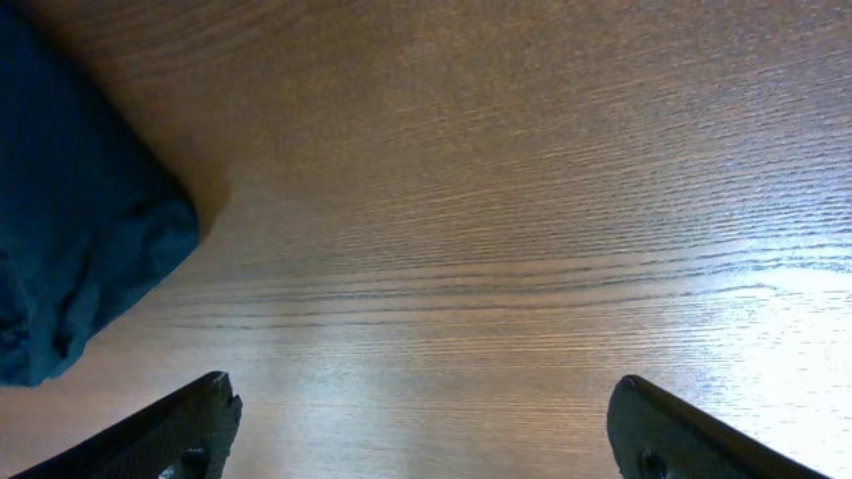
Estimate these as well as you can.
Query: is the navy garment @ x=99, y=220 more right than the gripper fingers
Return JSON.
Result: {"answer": false}
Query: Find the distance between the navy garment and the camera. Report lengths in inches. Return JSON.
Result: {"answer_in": 10.1}
